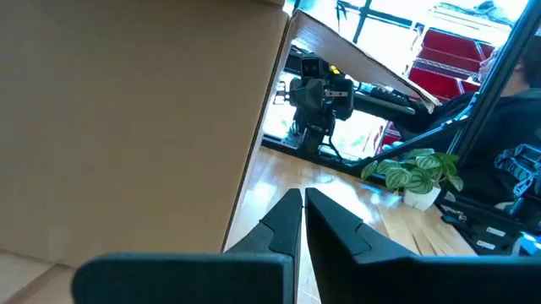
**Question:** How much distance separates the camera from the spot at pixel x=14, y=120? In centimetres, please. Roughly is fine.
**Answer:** 20

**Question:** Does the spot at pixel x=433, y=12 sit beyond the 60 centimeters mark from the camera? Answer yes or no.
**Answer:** yes

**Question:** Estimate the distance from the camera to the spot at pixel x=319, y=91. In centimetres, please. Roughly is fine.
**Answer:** 55

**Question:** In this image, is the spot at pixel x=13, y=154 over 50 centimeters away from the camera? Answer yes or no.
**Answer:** no

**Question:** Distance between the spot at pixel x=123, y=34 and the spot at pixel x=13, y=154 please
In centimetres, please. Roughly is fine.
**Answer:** 13

